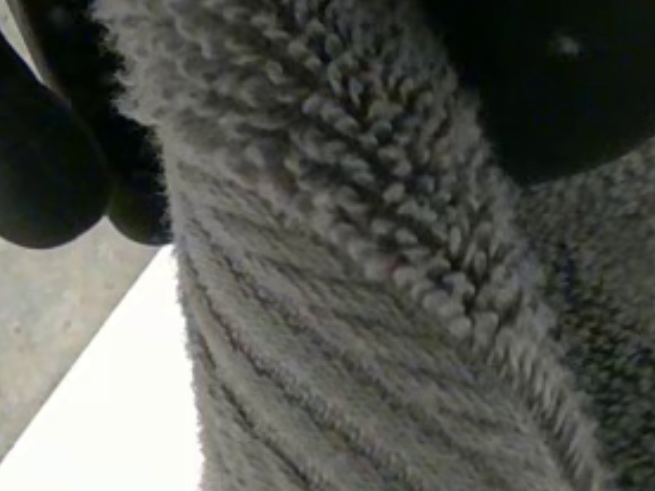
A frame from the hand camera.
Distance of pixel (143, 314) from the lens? 0.671 m.
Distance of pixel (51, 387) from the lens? 0.698 m.
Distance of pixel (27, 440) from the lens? 0.666 m.
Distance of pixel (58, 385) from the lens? 0.697 m.
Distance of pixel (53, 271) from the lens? 0.703 m.
